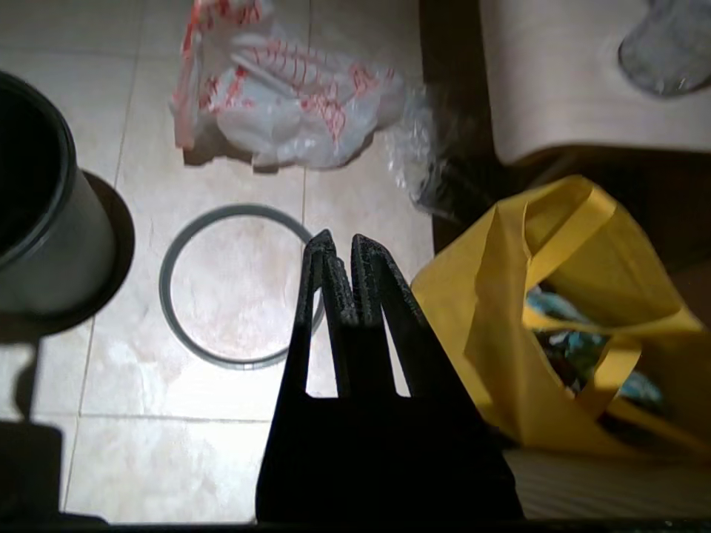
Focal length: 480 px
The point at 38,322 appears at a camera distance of 27 in.
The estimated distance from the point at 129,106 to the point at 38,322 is 16 in.
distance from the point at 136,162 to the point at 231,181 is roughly 7 in
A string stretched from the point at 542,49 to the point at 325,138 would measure 18 in.
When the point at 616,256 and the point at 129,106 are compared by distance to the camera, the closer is the point at 616,256.
